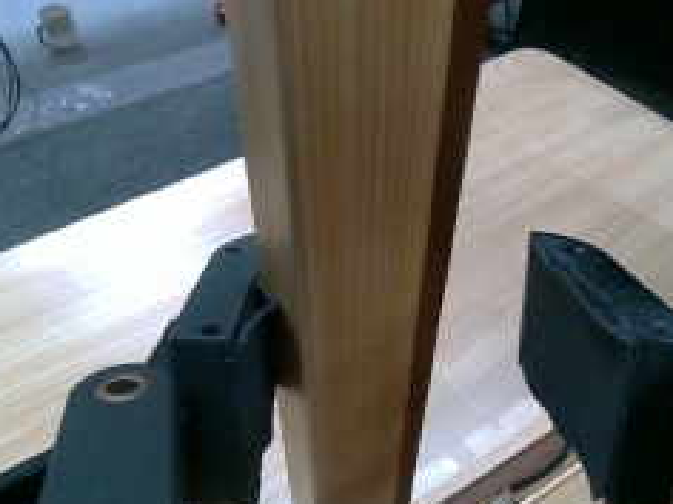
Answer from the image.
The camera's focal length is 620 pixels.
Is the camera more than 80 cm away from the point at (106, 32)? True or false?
True
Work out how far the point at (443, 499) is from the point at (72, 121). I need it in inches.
61.5
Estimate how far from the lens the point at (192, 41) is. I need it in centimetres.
182.1
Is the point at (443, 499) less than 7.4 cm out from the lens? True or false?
False
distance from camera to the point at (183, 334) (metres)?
0.074
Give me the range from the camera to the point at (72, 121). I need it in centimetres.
153.3
